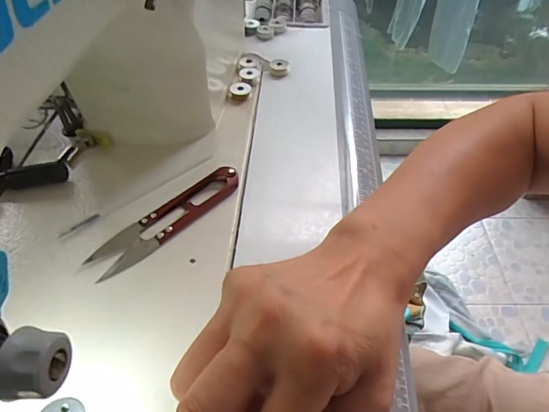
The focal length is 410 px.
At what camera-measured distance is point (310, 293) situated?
185 millimetres

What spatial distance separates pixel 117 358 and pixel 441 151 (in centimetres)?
24.9

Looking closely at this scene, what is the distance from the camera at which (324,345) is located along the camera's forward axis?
0.160 meters

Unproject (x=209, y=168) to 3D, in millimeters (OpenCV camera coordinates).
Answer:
(-52, -30, 331)

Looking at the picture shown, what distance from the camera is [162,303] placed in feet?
0.832

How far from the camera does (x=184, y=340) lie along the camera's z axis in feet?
0.779

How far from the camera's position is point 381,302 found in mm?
199

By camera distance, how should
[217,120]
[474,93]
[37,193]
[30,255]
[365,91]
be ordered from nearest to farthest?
[30,255]
[37,193]
[217,120]
[365,91]
[474,93]

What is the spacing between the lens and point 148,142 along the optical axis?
1.159 ft

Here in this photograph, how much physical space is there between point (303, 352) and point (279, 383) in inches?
0.72

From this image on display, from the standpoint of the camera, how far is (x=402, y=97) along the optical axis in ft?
4.689

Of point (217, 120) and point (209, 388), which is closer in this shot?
point (209, 388)

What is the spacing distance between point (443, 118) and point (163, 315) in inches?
58.31

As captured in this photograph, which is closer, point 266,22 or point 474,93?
point 266,22

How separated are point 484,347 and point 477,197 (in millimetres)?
770

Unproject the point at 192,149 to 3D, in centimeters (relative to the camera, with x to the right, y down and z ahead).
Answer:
(-6.9, -4.8, 35.1)

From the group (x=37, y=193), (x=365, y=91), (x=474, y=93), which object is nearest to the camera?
(x=37, y=193)

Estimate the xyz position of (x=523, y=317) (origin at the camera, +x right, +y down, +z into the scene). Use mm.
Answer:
(652, 292, 1040)

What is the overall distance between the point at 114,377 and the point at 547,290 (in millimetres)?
1225

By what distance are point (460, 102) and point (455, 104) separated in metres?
0.021

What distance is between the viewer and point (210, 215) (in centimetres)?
29.8

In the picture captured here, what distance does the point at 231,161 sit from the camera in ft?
1.090

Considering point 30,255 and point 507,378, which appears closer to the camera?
point 30,255
